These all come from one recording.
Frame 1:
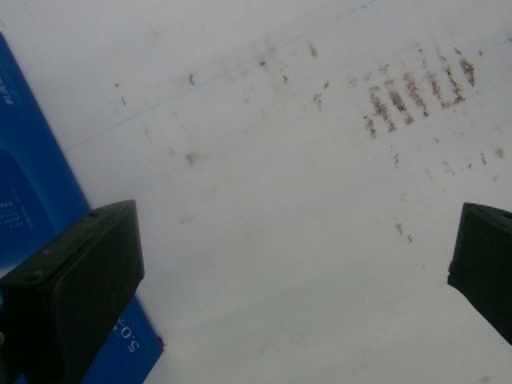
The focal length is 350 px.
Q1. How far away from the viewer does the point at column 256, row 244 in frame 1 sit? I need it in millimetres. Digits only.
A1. 237

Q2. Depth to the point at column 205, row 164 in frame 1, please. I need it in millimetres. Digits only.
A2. 231

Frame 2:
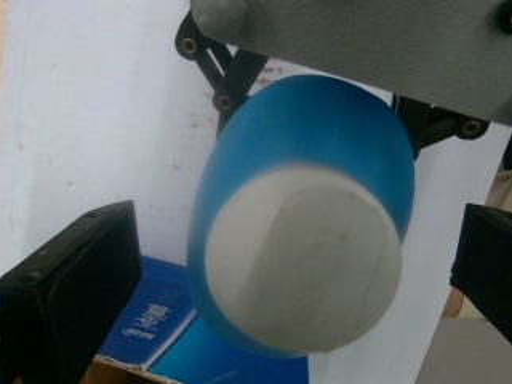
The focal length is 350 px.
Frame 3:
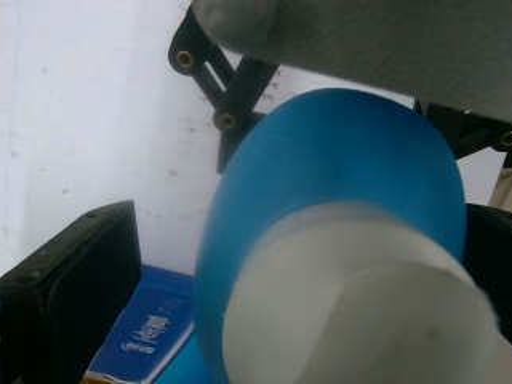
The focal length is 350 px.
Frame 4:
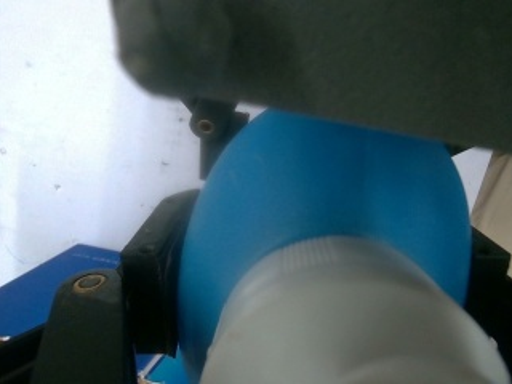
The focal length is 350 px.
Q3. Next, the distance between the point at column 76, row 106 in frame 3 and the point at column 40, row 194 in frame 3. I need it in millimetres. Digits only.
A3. 96

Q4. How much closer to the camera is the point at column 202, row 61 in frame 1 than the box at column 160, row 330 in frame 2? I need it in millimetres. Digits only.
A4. 38

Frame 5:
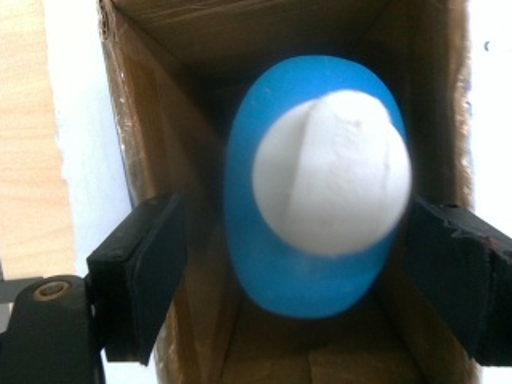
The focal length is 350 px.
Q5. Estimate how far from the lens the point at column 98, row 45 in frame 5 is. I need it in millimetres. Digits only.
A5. 273

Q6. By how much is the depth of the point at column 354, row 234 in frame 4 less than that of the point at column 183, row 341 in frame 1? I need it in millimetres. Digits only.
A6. 186

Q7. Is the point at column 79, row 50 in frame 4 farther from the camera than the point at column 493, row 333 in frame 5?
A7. yes

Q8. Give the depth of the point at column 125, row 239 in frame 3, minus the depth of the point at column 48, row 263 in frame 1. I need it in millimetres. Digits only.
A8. 26

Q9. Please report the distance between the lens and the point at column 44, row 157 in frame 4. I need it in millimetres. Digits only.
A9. 345

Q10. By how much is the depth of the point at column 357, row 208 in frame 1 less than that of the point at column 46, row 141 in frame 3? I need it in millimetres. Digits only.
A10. 119

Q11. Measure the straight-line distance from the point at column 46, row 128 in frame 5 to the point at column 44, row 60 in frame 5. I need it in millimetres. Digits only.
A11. 57

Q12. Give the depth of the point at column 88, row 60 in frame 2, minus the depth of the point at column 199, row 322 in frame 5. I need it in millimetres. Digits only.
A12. 221

